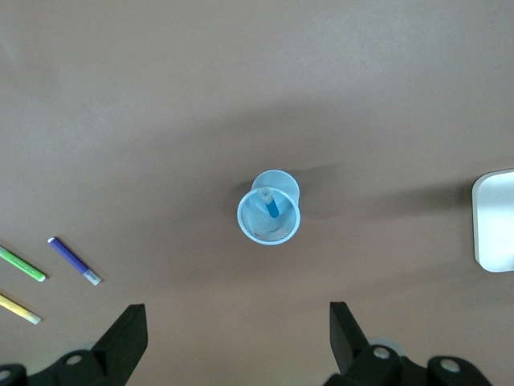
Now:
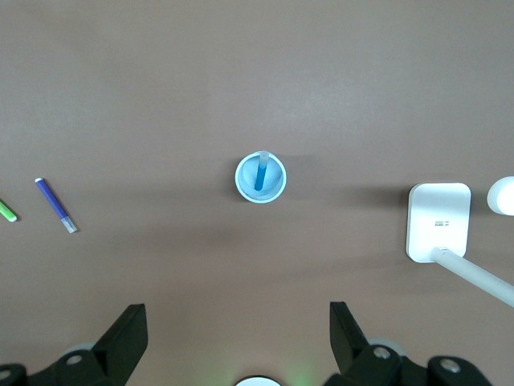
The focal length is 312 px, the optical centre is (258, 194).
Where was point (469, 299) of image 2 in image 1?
out of view
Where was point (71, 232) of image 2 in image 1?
[96, 284]
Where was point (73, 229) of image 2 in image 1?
[97, 281]
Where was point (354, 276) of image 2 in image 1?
[410, 293]
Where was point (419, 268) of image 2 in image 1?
[495, 276]
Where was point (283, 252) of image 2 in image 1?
[319, 277]
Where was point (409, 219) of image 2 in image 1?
[475, 220]
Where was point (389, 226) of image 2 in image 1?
[448, 232]
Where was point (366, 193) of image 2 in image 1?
[412, 197]
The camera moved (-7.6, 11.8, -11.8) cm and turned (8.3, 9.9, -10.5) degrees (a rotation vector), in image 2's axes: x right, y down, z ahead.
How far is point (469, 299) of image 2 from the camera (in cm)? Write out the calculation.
Match in image 1: out of view, so can't triangulate
Estimated depth ≈ 67.6 cm
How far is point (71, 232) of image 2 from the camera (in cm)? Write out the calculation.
Match in image 1: (96, 284)
Lens distortion: small
Without the rotation = (96, 284) rotated by (-8.3, -9.9, 10.5) degrees = (-13, 307)
Parallax in x = -13 - 71 = -84 px
Pixels from centre = -13 - 258 = -271 px
Depth = (focal length * move right - pixels from centre * move ahead) / parallax = (312 * (-7.6) - (-271) * (-11.8)) / (-84) = (-2371.2 - 3197.8) / (-84) = -5569 / (-84) = 66.3 cm
